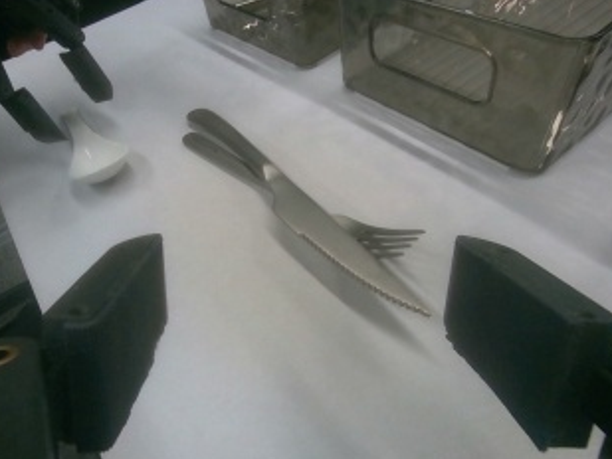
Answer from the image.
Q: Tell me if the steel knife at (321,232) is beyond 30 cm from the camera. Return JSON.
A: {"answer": false}
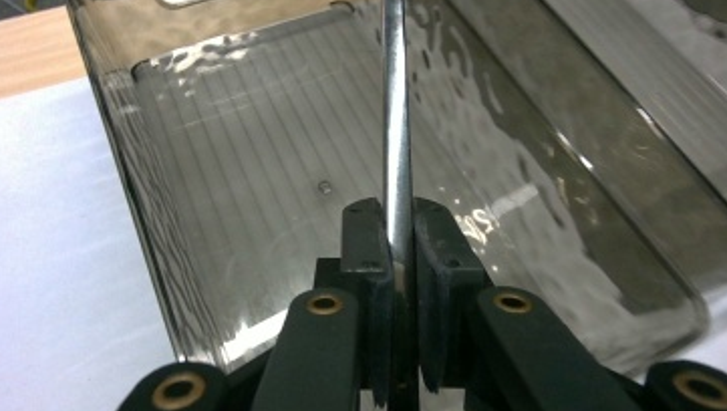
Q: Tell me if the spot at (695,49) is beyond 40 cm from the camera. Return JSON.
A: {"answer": false}
